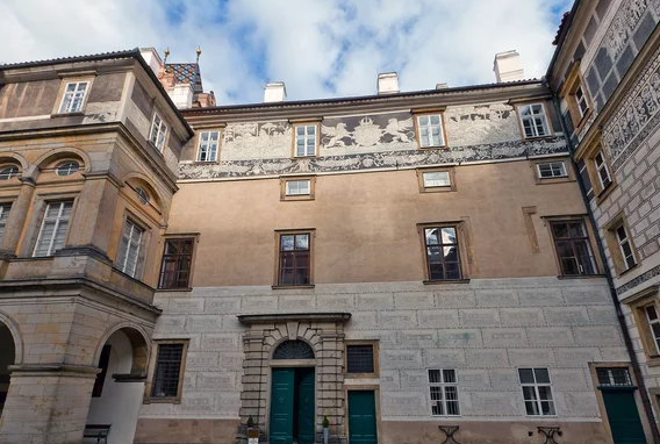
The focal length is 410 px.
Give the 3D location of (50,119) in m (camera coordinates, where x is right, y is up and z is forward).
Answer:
(-8.37, 3.08, 12.37)

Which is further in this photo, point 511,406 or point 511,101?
point 511,101

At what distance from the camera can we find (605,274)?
38.9ft

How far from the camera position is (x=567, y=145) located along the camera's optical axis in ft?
44.9

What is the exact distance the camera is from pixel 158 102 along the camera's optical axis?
14.0 m

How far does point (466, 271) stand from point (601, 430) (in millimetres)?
5086

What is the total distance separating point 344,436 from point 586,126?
1145cm

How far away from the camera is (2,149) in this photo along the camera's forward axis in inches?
479

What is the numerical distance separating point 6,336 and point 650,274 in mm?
18431

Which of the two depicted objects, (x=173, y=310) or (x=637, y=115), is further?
(x=173, y=310)

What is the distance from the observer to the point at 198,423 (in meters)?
11.7

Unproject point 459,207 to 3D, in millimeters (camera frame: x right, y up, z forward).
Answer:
(4185, 470, 13351)

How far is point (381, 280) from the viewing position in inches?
499

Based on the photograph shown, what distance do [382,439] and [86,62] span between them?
1410 cm

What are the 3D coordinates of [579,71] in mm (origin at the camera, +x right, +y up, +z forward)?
(7636, 4612, 12651)

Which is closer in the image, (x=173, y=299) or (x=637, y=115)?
(x=637, y=115)

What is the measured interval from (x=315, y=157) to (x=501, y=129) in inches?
258

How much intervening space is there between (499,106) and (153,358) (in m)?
14.2

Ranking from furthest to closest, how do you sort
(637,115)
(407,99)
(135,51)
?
1. (407,99)
2. (135,51)
3. (637,115)

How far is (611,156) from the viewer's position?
37.4 ft

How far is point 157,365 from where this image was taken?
12.5 meters

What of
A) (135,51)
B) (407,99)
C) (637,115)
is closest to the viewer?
(637,115)

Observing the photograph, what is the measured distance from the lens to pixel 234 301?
13.0 m
